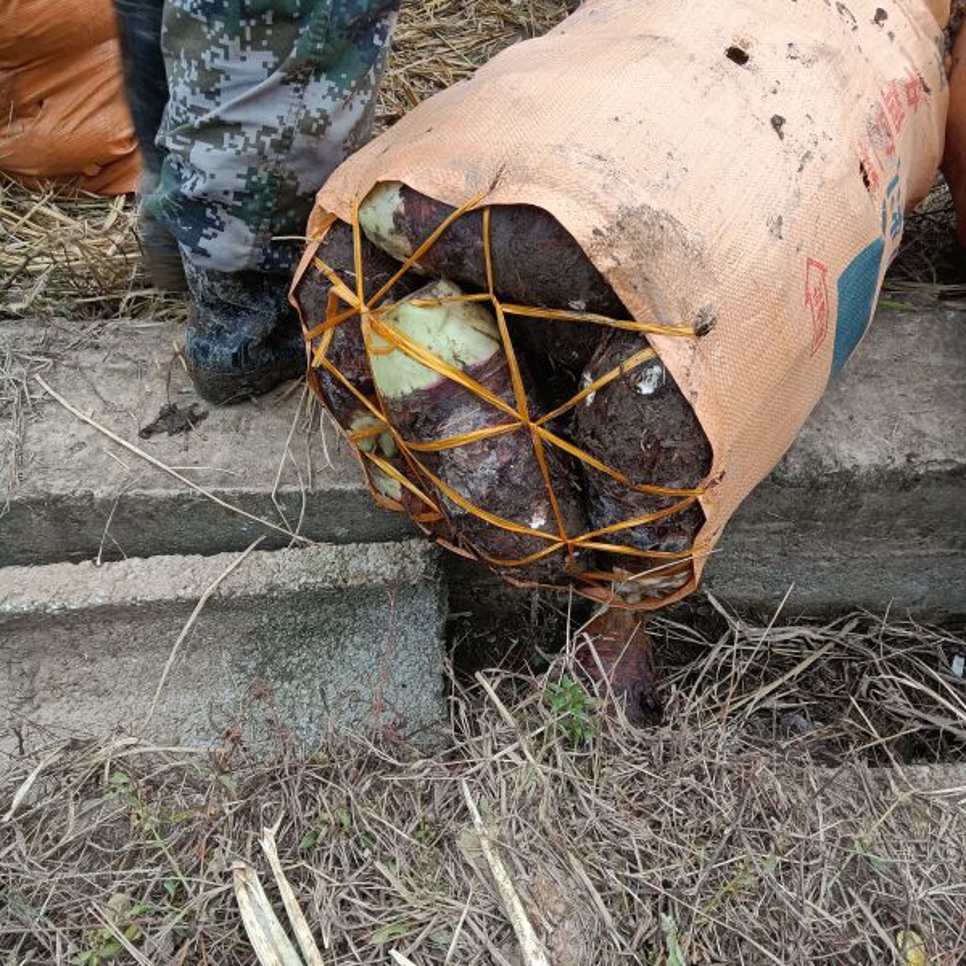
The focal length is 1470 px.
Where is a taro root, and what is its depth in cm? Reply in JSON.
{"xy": [467, 412], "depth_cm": 128.4}
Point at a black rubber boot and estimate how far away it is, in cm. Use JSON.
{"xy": [240, 334], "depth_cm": 160.6}
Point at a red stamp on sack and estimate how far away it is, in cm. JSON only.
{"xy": [817, 301], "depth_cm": 130.5}
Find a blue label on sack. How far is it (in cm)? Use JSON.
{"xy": [857, 301], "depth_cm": 139.0}
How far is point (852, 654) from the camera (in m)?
1.73
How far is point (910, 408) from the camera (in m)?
1.64
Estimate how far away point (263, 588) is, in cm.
156.2
